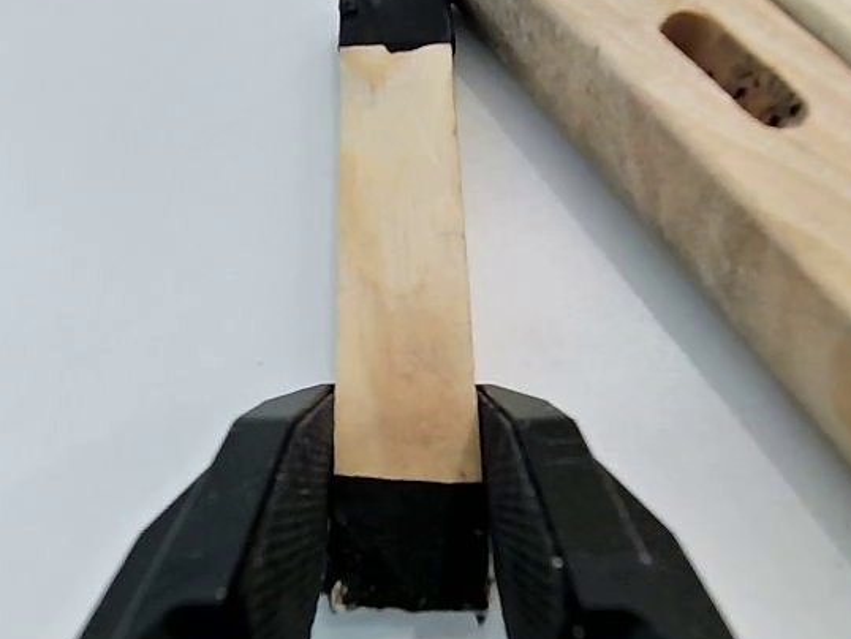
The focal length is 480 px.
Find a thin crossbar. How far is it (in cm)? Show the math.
Pixel: (399, 236)
Opposite edges: (339, 291), (468, 291)
Span in the image = 468 - 339 = 129 px
Actual span: about 2.6 cm
Depth = focal length * actual span / span in the image = 480 * 2.6 / 129 = 9.7 cm
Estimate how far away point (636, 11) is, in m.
0.091
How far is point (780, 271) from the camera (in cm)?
7.6
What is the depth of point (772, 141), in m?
0.079
